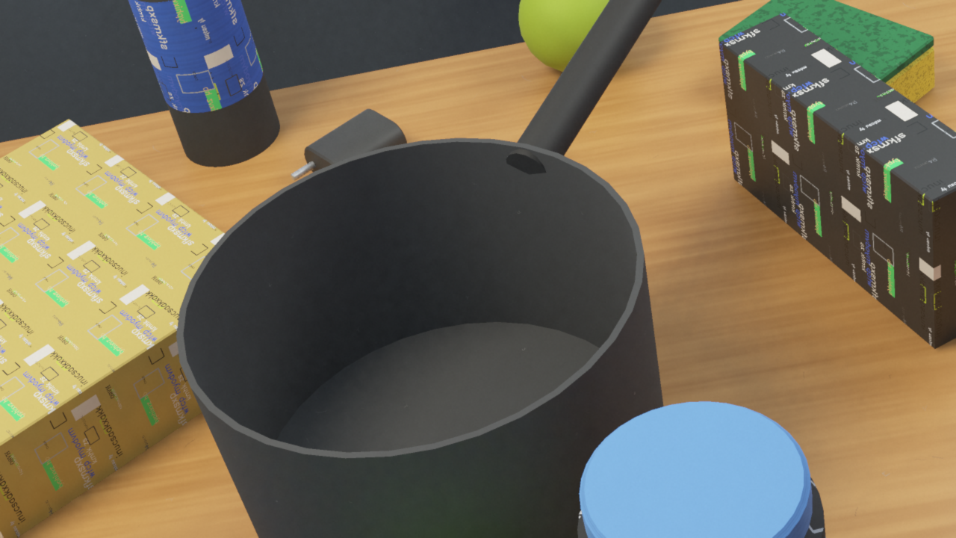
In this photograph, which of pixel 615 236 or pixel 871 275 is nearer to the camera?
pixel 615 236

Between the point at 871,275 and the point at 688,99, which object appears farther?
the point at 688,99

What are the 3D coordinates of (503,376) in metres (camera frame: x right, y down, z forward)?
(0.012, 0.052, 0.827)

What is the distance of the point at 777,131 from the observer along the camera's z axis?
842 millimetres

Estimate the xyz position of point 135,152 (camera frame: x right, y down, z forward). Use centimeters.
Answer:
(-20.9, -7.1, 104.3)

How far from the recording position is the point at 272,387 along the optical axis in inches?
32.06

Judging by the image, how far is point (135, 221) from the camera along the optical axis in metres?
0.893

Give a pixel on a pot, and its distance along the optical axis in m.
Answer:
(431,330), 0.862 m

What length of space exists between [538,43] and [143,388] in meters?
0.320

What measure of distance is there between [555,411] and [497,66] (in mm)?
424

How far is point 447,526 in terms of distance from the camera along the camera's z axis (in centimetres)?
67.1

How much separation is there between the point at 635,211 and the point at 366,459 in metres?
0.310

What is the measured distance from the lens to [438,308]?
0.854m

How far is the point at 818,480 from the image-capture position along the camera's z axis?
0.746m

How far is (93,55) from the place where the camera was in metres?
2.842

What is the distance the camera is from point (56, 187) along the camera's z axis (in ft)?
3.053

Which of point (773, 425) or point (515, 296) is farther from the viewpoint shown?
point (515, 296)
